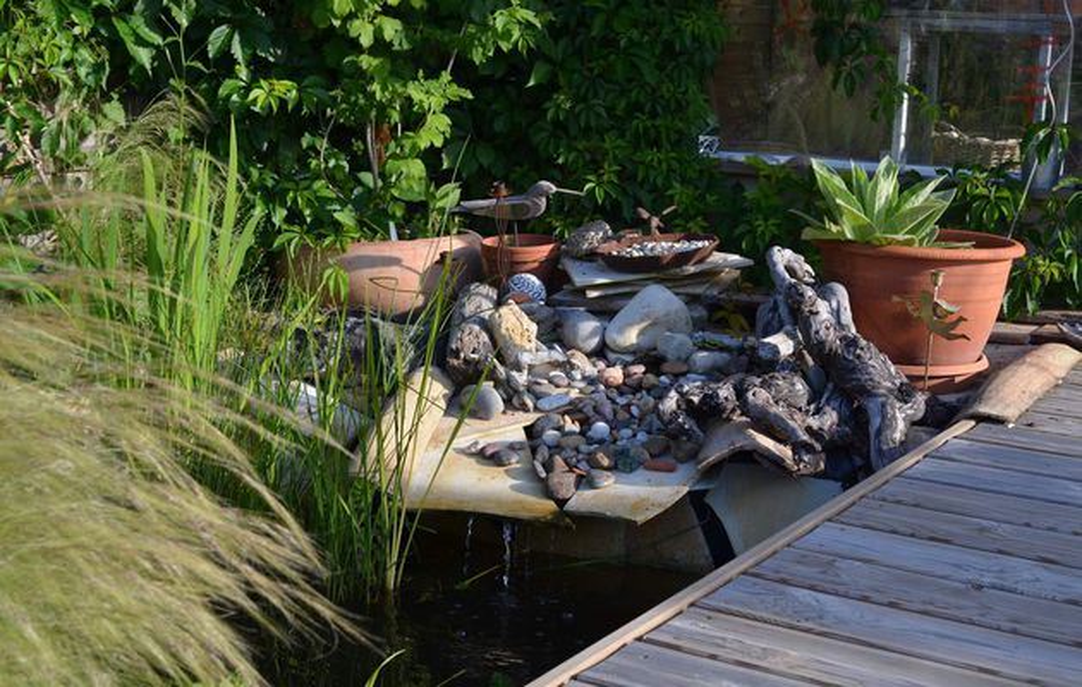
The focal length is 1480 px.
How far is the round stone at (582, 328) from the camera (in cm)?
476.6
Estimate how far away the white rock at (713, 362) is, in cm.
456.2
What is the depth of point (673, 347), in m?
4.64
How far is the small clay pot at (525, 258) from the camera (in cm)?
530.9
